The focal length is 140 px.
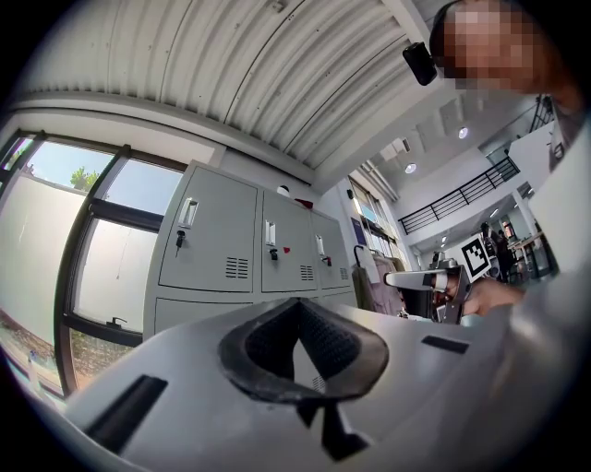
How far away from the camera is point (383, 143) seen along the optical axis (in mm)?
1205

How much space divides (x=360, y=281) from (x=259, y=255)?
1037mm

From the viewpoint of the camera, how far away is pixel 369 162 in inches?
150.13

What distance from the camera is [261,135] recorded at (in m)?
1.29

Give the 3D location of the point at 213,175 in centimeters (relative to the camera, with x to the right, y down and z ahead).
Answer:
(-31.4, -22.2, 46.0)

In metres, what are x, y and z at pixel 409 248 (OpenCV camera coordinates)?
(4.378, 0.563, 4.554)

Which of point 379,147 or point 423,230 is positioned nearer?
point 379,147

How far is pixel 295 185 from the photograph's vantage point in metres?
1.56

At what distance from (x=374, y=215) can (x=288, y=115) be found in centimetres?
392.8

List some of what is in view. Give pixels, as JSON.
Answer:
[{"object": "corrugated ceiling", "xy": [230, 83]}]

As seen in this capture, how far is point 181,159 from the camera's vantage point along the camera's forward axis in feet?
3.45

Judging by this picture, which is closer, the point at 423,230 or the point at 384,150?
the point at 384,150

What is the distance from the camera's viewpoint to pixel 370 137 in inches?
46.08

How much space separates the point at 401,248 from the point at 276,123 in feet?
16.87

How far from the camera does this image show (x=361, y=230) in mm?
2162

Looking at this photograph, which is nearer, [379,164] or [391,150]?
[391,150]

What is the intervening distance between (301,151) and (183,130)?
1.27 meters

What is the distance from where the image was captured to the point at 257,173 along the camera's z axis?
4.179ft
